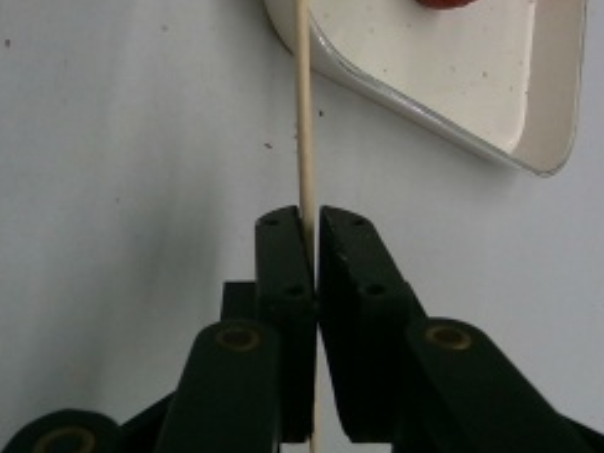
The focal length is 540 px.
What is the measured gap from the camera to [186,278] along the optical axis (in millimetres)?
120

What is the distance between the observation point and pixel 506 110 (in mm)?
209

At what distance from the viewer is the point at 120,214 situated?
4.29 inches

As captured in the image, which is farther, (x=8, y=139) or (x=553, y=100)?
(x=553, y=100)

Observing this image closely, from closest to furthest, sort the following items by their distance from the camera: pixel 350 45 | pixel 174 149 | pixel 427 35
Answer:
pixel 174 149
pixel 350 45
pixel 427 35

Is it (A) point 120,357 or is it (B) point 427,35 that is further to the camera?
(B) point 427,35

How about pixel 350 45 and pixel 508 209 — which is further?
pixel 508 209

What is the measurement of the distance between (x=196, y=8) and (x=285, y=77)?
29 mm

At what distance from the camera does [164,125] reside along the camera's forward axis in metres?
0.116

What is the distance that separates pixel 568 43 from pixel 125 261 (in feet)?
0.636

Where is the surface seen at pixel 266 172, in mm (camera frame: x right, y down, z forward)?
(-9, -14, 135)

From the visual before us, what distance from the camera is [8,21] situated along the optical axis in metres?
0.094

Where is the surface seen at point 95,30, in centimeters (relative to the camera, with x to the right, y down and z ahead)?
(-4.2, -4.0, 10.5)

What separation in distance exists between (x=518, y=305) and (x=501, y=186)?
4.8 cm

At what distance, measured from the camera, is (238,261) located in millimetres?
129

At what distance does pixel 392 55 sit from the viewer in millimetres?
164

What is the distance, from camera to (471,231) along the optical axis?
0.198 meters

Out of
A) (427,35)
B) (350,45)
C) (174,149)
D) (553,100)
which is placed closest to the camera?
(174,149)

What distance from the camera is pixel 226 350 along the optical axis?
6.4cm

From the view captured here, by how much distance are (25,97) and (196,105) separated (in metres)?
0.037

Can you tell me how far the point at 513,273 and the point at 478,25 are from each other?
95 millimetres

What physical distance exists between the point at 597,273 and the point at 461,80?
0.143 metres

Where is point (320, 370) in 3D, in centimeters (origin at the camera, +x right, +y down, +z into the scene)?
(0.5, 3.7, 14.2)
